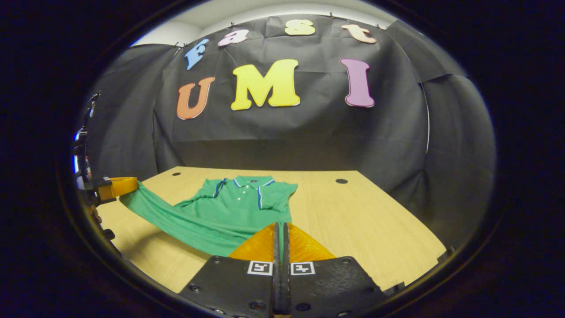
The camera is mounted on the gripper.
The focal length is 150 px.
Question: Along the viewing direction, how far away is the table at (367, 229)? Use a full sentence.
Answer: In camera coordinates, the table at (367, 229) has a depth of 27.3 centimeters.

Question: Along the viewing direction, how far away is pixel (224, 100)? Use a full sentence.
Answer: In camera coordinates, pixel (224, 100) has a depth of 63.1 centimeters.

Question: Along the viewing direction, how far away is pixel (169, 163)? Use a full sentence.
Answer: In camera coordinates, pixel (169, 163) has a depth of 75.8 centimeters.

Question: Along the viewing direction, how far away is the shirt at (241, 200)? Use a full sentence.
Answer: In camera coordinates, the shirt at (241, 200) has a depth of 42.6 centimeters.

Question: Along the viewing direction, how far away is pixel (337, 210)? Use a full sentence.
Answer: In camera coordinates, pixel (337, 210) has a depth of 37.0 centimeters.

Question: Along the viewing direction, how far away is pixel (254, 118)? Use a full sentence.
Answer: In camera coordinates, pixel (254, 118) has a depth of 63.0 centimeters.

